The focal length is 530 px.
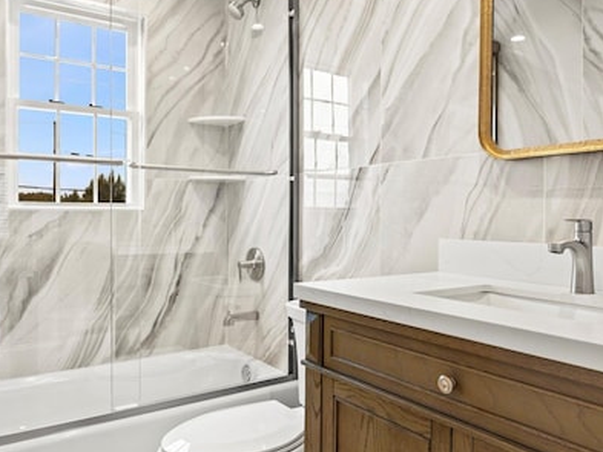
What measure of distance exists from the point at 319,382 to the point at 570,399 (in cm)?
63

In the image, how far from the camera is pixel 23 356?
2.05m

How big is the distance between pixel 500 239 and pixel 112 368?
1.56m

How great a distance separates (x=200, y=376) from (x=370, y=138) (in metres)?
1.24

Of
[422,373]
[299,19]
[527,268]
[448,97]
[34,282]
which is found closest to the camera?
[422,373]

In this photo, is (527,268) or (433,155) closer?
(527,268)

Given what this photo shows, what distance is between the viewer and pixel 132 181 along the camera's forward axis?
2.20 meters

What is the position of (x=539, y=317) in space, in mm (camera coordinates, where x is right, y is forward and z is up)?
(411, 913, -159)

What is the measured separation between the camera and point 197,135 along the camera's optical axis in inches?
91.9

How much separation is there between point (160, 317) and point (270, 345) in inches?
21.4

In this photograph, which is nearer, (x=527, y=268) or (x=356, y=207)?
(x=527, y=268)

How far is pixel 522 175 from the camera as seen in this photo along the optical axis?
1.49m

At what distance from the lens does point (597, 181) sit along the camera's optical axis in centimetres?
132

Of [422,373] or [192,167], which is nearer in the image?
[422,373]

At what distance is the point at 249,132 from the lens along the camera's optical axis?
2.47 m

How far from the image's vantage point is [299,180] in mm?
2501

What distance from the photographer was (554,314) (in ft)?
3.95

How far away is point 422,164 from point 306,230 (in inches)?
30.9

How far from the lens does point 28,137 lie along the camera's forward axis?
2031mm

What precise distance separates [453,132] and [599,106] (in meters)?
0.45

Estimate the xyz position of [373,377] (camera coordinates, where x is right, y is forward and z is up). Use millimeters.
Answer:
(154, 1126, -324)

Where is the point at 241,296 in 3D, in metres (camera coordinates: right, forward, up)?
(-0.28, 2.46, -0.33)

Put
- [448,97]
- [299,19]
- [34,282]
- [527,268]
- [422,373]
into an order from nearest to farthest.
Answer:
[422,373], [527,268], [448,97], [34,282], [299,19]
